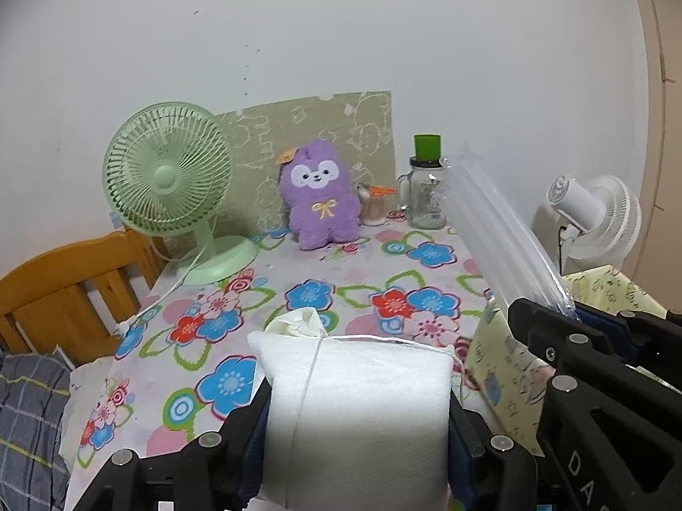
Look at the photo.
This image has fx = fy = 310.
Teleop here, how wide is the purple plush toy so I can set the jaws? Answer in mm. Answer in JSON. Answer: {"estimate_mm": 123}
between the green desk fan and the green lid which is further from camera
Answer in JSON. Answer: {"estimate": "green lid"}
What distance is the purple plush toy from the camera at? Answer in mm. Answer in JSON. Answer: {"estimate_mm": 551}
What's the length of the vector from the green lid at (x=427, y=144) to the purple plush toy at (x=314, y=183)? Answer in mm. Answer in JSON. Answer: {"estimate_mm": 224}
